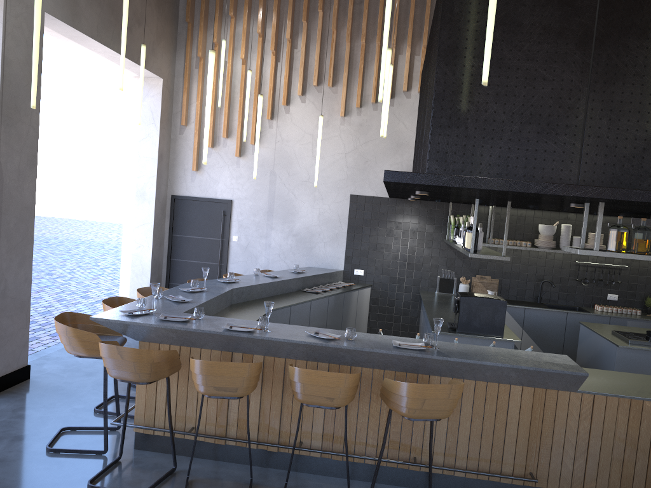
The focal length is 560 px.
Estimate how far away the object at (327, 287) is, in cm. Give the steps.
Edge pixels: (317, 286), (337, 287)
Physical size ≈ 28.4 cm
Size in pixels = sqrt((337 - 317)^2 + (287 - 286)^2) = 20 px
Depth = focal length * physical size / size in pixels = 560 * 28.4 / 20 = 795.2 cm
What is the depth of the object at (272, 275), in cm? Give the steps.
Edge pixels: (262, 273), (280, 277)
Physical size ≈ 24.8 cm
Size in pixels = sqrt((280 - 262)^2 + (277 - 273)^2) = 18 px
Depth = focal length * physical size / size in pixels = 560 * 24.8 / 18 = 771.6 cm
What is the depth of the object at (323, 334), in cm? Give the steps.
Edge pixels: (306, 332), (340, 337)
Physical size ≈ 26.8 cm
Size in pixels = sqrt((340 - 306)^2 + (337 - 332)^2) = 34 px
Depth = focal length * physical size / size in pixels = 560 * 26.8 / 34 = 441.4 cm
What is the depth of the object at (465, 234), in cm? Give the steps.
Edge pixels: (465, 222), (465, 246)
Physical size ≈ 29.0 cm
Size in pixels = 246 - 222 = 24 px
Depth = focal length * physical size / size in pixels = 560 * 29.0 / 24 = 676.7 cm
